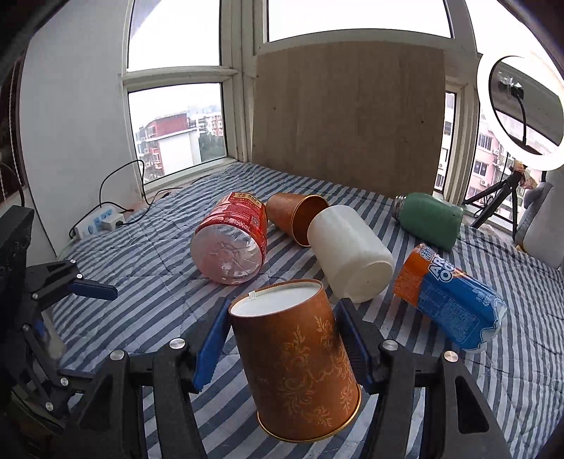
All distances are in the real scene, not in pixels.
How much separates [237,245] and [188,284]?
9.0cm

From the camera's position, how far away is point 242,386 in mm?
150

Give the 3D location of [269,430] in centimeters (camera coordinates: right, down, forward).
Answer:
(-0.8, 10.4, 8.9)

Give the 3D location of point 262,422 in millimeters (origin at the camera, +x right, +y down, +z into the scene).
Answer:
(-12, 101, 94)

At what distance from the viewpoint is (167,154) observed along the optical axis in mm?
599

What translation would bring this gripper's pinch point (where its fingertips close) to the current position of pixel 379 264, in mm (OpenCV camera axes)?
(88, -18, 58)

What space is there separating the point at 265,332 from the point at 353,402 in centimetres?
6.8

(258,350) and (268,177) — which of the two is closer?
(258,350)

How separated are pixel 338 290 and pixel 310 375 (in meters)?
0.13

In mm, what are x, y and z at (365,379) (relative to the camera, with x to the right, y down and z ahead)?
(30, 49, 64)

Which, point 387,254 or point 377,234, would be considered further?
point 377,234

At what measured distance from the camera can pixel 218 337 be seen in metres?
0.09

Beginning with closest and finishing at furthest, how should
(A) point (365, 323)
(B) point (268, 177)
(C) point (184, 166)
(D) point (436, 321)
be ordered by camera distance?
(A) point (365, 323), (D) point (436, 321), (B) point (268, 177), (C) point (184, 166)

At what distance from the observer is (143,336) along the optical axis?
0.593ft

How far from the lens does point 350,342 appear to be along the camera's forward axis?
3.44 inches

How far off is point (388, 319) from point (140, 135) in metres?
0.74

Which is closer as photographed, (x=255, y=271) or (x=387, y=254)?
(x=387, y=254)

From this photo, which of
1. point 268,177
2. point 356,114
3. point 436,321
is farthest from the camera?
point 268,177

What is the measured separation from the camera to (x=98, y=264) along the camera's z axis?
0.28 m

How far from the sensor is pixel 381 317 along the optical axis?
0.661ft

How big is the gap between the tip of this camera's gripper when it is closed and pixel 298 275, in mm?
135

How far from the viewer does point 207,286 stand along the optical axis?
0.811 feet

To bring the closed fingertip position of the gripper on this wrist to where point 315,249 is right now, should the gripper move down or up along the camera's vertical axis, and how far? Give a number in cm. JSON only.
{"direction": "up", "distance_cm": 3.1}

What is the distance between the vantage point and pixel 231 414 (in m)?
0.13

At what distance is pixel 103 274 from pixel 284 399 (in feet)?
1.10

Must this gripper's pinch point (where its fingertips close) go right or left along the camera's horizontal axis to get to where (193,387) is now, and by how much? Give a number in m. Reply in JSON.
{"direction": "left", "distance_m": 0.032}

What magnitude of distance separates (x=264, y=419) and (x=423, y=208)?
343 mm
